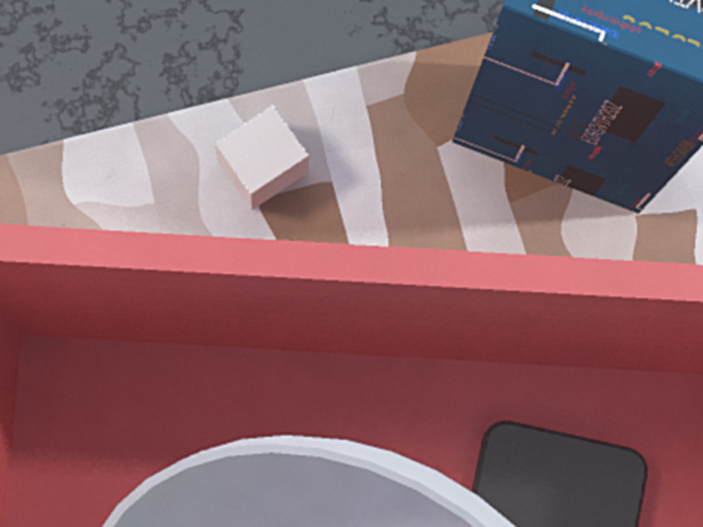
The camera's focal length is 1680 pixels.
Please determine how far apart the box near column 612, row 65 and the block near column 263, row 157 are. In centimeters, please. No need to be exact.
The vector from the box near column 612, row 65 to the block near column 263, row 157 has a length of 18 cm.
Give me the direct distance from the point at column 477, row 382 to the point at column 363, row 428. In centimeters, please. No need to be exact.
From the point at column 477, row 382 to the point at column 363, row 428 it is 5 cm.
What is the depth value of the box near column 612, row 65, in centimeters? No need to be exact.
The box near column 612, row 65 appears at a camera distance of 58 cm.
